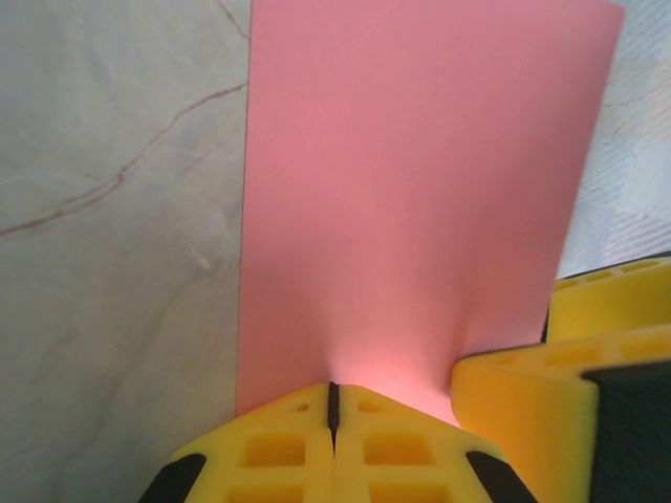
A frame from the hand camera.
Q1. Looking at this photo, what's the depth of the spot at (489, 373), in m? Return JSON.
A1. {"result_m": 0.091}

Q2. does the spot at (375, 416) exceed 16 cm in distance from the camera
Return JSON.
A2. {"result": false}

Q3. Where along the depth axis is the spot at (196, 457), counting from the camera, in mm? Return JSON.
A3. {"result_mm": 62}

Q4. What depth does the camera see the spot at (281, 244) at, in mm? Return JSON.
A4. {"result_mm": 73}

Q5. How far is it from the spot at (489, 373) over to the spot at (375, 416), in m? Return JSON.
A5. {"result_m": 0.031}

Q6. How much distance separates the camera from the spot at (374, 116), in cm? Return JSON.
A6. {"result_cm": 7.9}

